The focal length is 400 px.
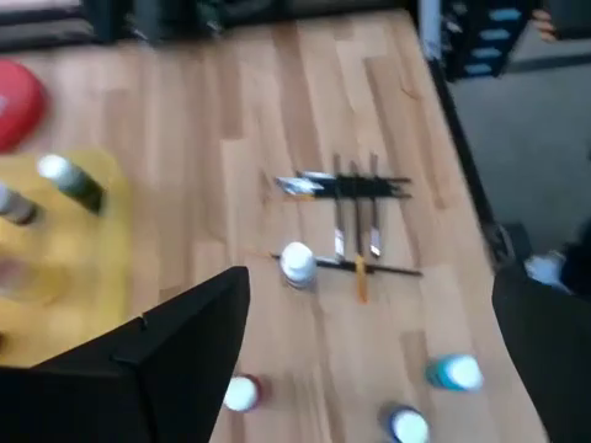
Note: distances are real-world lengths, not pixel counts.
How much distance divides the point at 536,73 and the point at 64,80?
1.830 m

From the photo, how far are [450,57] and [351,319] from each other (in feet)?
1.842

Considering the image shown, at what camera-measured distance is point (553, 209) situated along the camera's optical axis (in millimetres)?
1438

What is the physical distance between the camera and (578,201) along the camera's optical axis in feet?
4.737

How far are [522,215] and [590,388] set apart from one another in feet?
5.239

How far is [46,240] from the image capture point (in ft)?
1.719

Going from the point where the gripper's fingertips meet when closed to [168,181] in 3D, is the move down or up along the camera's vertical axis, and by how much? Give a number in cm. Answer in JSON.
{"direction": "up", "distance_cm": 7.3}

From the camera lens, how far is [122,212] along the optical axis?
52.0cm

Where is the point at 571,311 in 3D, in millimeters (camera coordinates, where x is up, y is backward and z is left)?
(-18, -73, -55)

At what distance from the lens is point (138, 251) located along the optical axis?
0.511 m

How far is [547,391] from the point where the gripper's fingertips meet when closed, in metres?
0.046

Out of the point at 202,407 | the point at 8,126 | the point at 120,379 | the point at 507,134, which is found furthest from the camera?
the point at 507,134

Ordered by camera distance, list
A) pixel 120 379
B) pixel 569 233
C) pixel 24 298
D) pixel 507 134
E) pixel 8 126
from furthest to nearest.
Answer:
pixel 507 134
pixel 569 233
pixel 8 126
pixel 24 298
pixel 120 379

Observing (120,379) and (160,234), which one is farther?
(160,234)

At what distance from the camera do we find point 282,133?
22.19 inches

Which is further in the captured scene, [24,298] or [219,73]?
[219,73]

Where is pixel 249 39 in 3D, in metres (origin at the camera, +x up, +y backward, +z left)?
(0.282, -0.631, 0.070)

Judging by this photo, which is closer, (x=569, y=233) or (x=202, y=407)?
(x=202, y=407)

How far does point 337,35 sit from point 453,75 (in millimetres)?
299

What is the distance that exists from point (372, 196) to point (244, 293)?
428 mm

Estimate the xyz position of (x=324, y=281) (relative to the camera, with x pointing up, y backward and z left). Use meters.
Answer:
(-0.072, -0.482, -0.036)

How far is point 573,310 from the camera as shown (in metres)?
0.073

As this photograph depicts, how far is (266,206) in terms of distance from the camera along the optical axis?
0.524 metres

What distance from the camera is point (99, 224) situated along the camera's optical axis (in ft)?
1.734

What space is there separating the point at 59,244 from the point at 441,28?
1.995 ft

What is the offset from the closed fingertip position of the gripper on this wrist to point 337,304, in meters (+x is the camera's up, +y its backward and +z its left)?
(-0.078, -0.363, -0.029)

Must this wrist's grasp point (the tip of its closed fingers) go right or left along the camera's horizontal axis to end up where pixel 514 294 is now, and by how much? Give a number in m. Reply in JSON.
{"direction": "right", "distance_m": 0.030}
